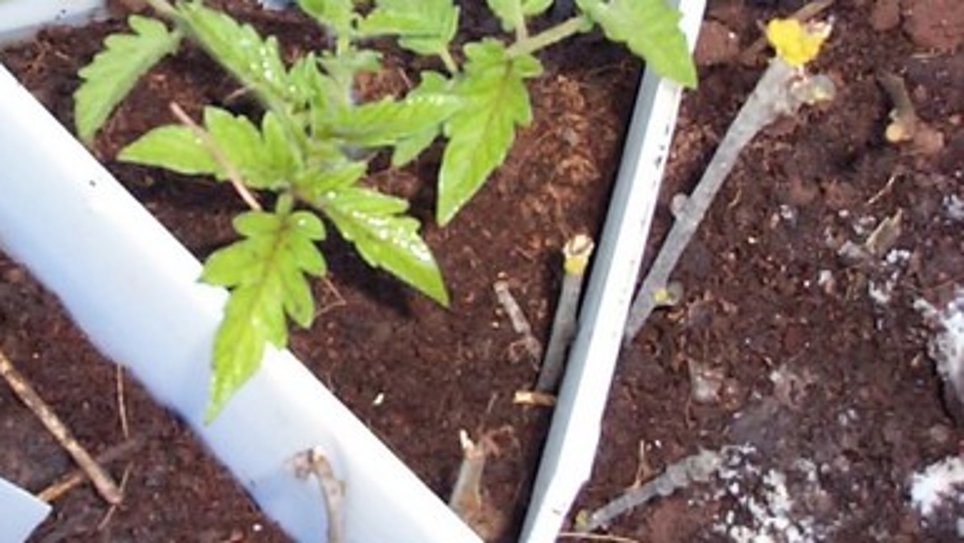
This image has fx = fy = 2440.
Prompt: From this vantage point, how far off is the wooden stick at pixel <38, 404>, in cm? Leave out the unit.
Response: 74.5

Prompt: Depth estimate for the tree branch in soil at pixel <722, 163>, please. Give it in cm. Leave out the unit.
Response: 68.6

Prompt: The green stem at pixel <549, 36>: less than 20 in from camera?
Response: No

